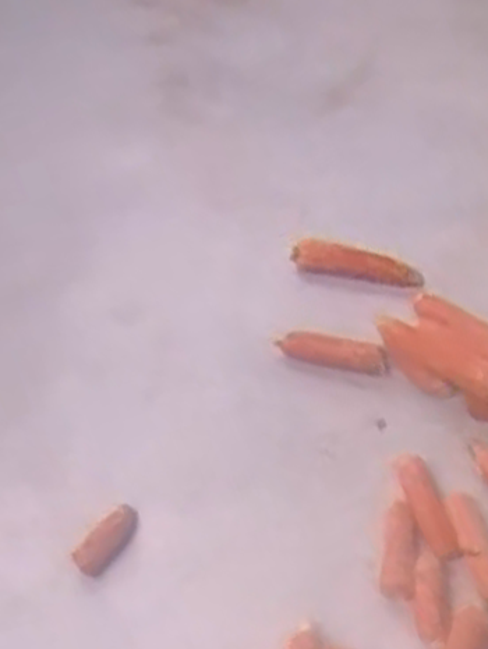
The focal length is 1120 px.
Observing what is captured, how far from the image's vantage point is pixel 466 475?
132.9 cm

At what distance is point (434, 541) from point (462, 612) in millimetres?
95

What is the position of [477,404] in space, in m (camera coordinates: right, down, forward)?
(0.287, 0.098, 1.357)

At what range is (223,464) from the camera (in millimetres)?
1457

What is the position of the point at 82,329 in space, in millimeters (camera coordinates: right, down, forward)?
(-222, 10, 1599)

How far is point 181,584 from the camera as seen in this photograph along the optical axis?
53.02 inches

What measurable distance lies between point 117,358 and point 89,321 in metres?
0.074

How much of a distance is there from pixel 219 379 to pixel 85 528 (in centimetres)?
27.8

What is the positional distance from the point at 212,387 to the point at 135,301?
174mm

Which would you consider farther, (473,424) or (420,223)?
(420,223)

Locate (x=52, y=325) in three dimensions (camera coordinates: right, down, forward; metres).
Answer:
(-0.268, 0.005, 1.629)

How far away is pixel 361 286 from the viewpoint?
4.991 ft

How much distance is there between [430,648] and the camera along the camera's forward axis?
4.039 feet

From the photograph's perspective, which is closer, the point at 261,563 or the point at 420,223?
the point at 261,563

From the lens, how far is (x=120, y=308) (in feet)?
5.318

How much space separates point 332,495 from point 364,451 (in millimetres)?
71

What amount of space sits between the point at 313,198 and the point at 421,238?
18.4 centimetres

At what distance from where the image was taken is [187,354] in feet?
5.114

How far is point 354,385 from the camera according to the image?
4.821ft

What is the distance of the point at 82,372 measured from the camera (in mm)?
1561
